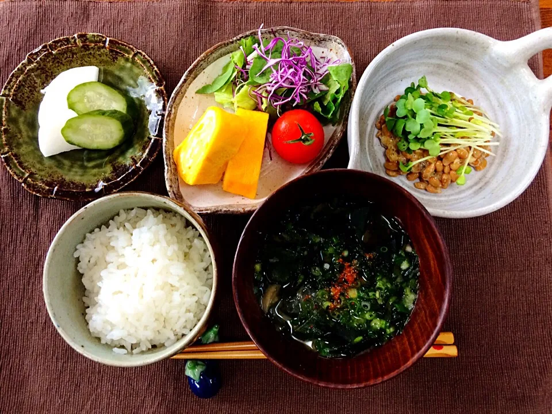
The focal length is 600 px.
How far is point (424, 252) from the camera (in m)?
0.34
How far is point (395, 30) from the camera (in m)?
0.45
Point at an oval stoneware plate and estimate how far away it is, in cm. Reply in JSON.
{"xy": [198, 104], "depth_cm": 42.3}
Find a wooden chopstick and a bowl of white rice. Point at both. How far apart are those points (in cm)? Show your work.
Wooden chopstick: at (261, 356), depth ~ 40.1 cm
Bowl of white rice: at (131, 278), depth ~ 38.1 cm
Gap in the image plane ~ 10.0 cm
Depth gap = 40.1 - 38.1 = 2.0 cm
Total distance = sqrt(gap in the image plane**2 + depth gap**2) = sqrt(10.0**2 + 2.0**2) = 10.2 cm
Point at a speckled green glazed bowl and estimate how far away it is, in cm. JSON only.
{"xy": [73, 288], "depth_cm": 39.3}
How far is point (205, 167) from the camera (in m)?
0.40
